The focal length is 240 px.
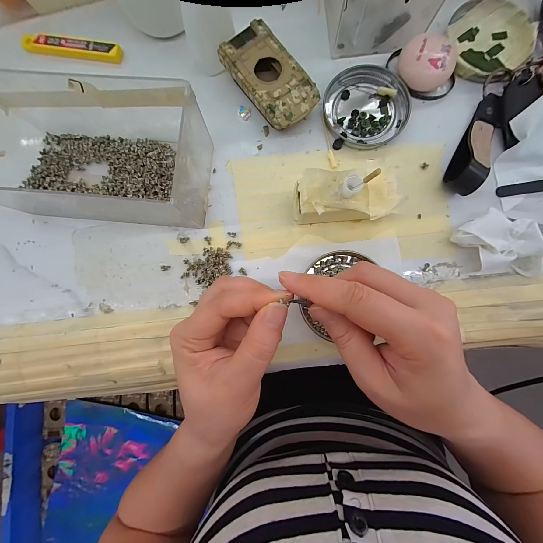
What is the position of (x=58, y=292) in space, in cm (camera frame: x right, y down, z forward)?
(-20.3, 2.0, 22.8)

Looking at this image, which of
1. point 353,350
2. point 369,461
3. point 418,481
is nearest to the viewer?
point 353,350

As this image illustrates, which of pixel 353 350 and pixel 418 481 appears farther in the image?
pixel 418 481

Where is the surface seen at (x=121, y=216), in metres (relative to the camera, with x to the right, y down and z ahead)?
(-0.143, -0.052, 0.228)

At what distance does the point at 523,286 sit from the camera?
0.211 m

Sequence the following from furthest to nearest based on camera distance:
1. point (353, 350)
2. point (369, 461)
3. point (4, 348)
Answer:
point (4, 348) > point (369, 461) > point (353, 350)

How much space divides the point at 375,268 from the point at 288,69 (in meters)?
0.200

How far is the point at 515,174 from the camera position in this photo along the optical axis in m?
0.219

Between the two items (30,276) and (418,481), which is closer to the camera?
(418,481)

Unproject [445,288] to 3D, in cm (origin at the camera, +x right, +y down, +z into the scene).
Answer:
(15.7, 1.5, 21.5)

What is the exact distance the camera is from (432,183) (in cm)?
22.4

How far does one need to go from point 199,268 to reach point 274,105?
0.161m

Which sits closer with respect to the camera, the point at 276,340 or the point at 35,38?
the point at 276,340

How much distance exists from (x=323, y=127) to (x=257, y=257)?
5.59 inches

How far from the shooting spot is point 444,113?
231 millimetres

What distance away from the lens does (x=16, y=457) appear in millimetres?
442

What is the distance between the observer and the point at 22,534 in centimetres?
44.3

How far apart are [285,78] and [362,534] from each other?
34.8 cm

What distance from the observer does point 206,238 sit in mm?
223

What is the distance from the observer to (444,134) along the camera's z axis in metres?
0.228

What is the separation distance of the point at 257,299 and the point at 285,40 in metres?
0.264

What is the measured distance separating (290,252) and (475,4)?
0.302 metres

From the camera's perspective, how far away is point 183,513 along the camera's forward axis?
0.683ft
